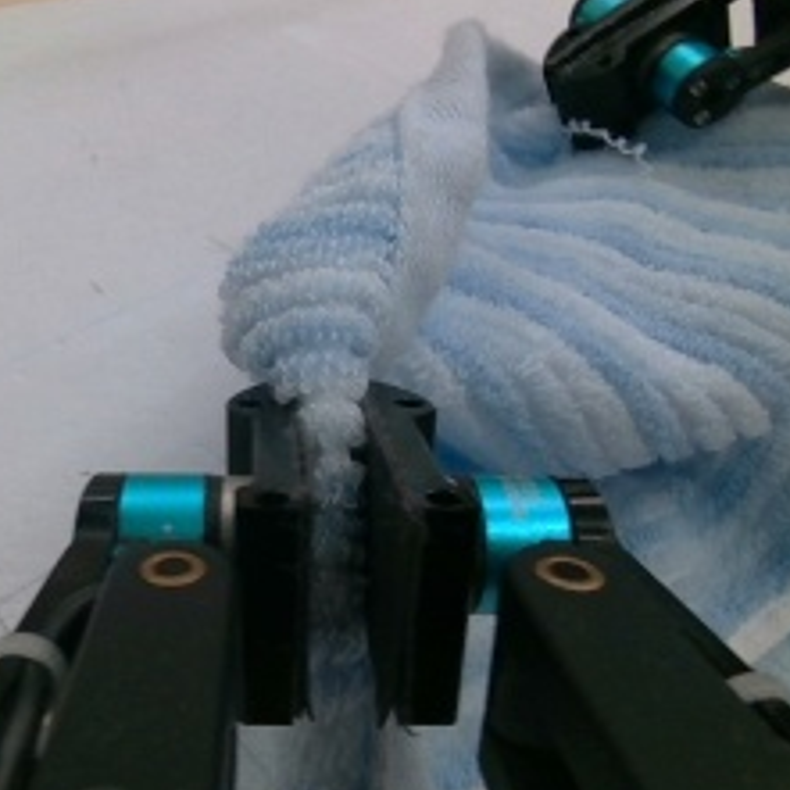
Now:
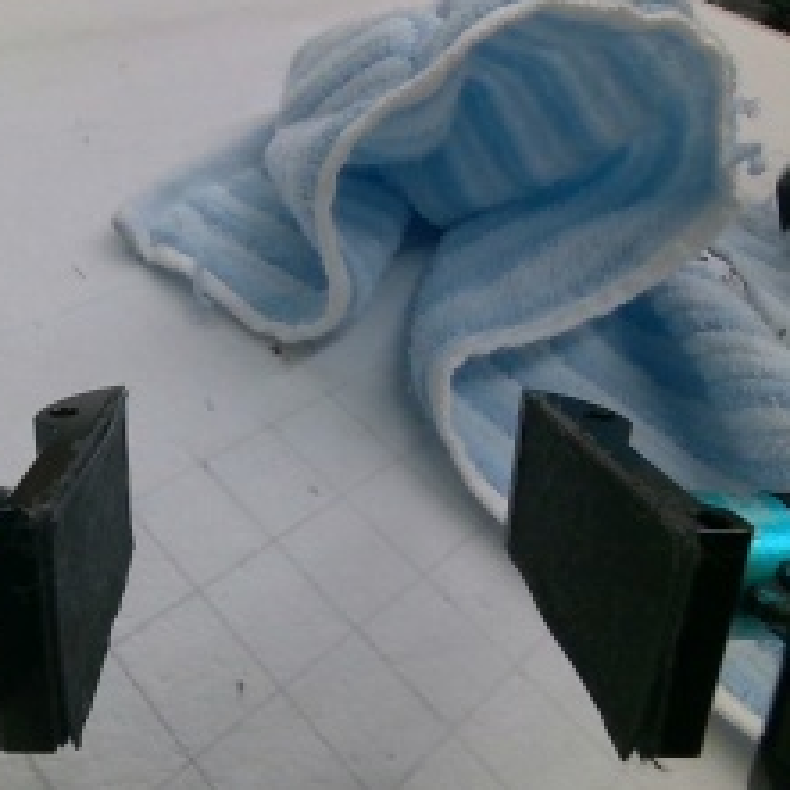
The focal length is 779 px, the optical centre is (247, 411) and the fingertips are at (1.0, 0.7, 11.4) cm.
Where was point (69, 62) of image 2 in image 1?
[71, 83]
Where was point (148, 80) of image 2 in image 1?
[148, 94]
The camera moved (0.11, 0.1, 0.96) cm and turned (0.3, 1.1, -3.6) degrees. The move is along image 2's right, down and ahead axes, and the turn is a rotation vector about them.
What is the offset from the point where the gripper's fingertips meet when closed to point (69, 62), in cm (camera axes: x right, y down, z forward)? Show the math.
Same point in image 1: (71, 83)
Lens distortion: small
Corrected for the turn = (71, 83) rotated by (-0.3, -1.1, 3.6) degrees = (77, 76)
Shift in y = 76 - 62 = 14 px
Pixels from centre = 76 - 411 = -335 px
Depth = (focal length · move down - pixels from centre · move ahead) / shift = (779 · 0.1 - (-335) · 0.96) / 14 = (77.9 - (-321.6)) / 14 = 399.5 / 14 = 28.5 cm
Right of the camera = (x - centre x) · depth / focal length = (69 - 247) · 28.5 / 779 = -6.5 cm
Down from the camera = (y - centre y) · depth / focal length = (62 - 411) · 28.5 / 779 = -12.8 cm
From the fingertips = (right, down, depth) - fingertips = (-6.5, -12.8, 28.5) - (1.0, 0.7, 11.4) = (-7.5, -13.5, 17.1) cm
Between the fingers? no
